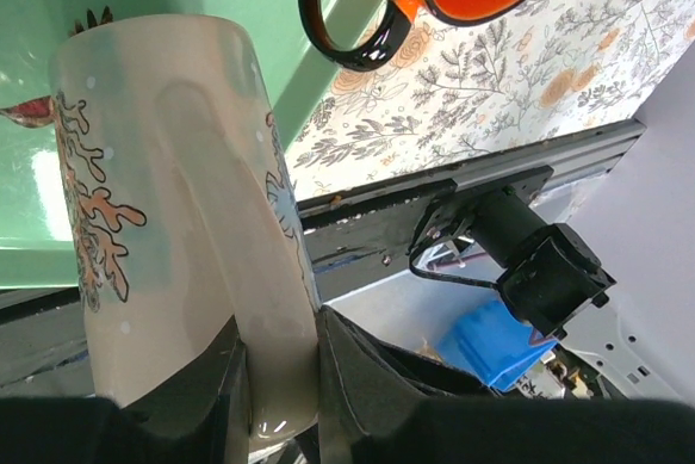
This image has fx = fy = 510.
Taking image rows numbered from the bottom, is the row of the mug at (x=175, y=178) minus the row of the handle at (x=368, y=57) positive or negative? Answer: negative
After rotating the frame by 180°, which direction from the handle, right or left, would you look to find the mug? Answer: right
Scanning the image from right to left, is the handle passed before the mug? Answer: yes
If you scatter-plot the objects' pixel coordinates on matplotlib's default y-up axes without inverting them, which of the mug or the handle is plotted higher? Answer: the mug
